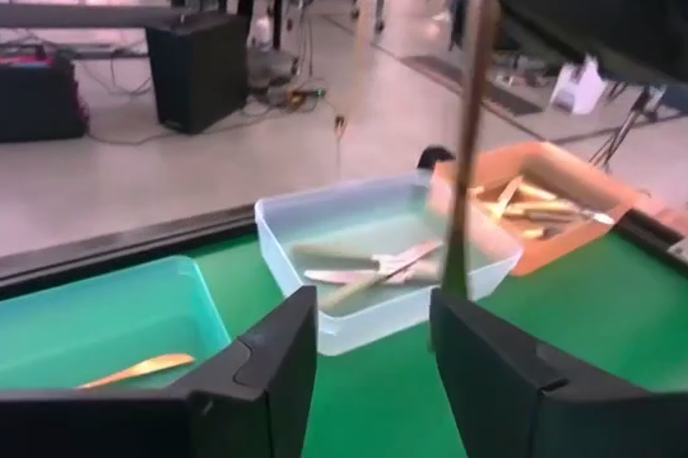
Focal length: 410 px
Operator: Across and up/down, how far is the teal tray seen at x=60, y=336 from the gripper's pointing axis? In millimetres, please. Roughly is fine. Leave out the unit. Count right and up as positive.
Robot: -256, -154
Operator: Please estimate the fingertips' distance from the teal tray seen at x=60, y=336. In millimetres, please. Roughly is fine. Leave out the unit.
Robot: 366
